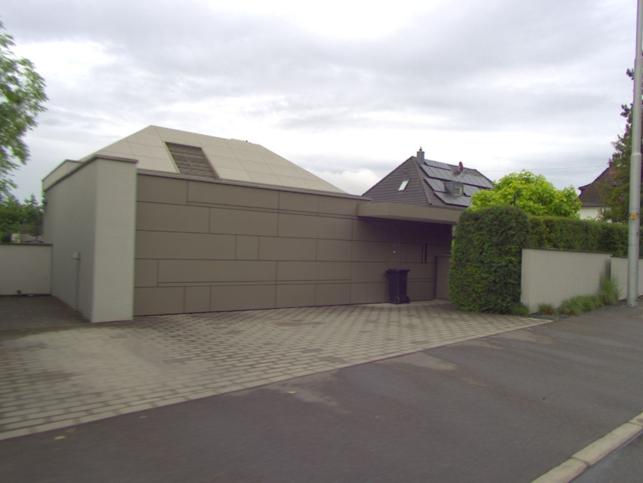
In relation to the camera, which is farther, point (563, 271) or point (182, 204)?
point (563, 271)

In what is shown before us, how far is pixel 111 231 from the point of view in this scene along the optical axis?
855cm

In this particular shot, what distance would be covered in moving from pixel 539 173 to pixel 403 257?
8940 mm

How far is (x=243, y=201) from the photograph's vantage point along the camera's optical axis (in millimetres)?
10539

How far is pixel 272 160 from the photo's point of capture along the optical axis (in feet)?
103

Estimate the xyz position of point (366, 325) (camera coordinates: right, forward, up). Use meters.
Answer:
(0.78, 8.30, -1.40)

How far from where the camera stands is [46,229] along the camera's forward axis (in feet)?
46.6

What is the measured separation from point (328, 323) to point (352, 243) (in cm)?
407

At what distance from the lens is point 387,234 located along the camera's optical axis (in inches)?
513

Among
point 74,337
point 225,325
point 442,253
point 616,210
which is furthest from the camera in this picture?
point 616,210

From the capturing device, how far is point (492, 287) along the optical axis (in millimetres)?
10534

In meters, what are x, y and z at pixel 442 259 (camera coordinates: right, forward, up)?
(3.56, 14.03, -0.51)

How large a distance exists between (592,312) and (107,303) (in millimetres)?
9681

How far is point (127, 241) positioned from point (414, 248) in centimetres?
791

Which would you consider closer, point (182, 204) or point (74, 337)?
point (74, 337)

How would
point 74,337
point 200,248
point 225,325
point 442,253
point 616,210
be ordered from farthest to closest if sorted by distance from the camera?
point 616,210
point 442,253
point 200,248
point 225,325
point 74,337

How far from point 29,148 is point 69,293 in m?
6.44

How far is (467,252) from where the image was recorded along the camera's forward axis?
11086 mm

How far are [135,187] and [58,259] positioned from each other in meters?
4.49

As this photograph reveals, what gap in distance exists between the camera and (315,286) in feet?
38.3

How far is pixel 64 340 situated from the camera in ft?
22.2

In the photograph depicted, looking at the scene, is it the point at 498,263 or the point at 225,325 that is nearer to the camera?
the point at 225,325

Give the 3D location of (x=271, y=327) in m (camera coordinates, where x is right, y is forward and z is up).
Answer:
(-0.85, 8.09, -1.40)
